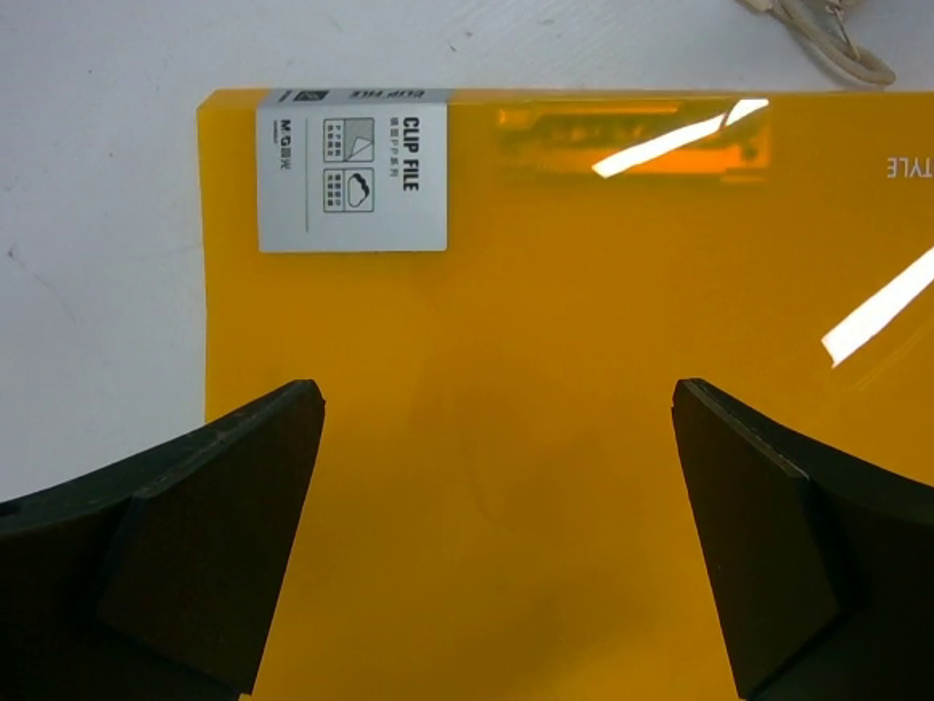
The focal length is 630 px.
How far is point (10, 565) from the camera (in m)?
0.060
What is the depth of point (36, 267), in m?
0.247
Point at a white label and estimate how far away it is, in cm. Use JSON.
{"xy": [351, 161], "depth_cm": 22.3}
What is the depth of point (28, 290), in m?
0.247
